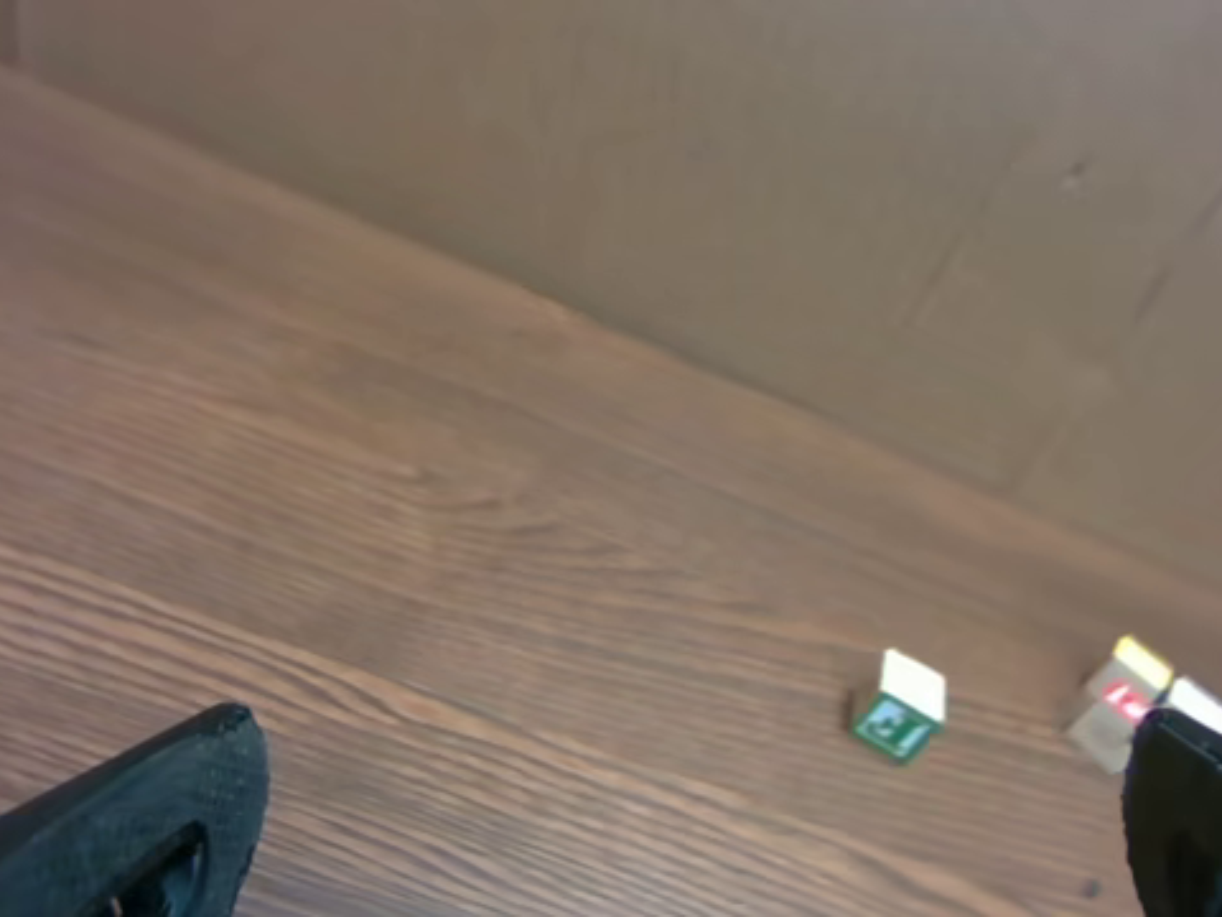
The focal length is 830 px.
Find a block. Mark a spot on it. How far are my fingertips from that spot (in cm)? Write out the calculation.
Where the fingertips would meet: pixel (679, 753), depth ≈ 9.5 cm
Block: pixel (897, 717), depth ≈ 35.0 cm
Ahead = object depth − fingertip depth = 35.0 − 9.5 = 25.5 cm
Right of the fingertips ≈ 9.0 cm
Down from the fingertips ≈ 7.5 cm
Distance = √(ahead² + right² + down²) = √(25.5² + 9.0² + 7.5²) = 28.1 cm
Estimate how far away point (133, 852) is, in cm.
7.2
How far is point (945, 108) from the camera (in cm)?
53.8
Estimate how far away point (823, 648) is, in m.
0.40
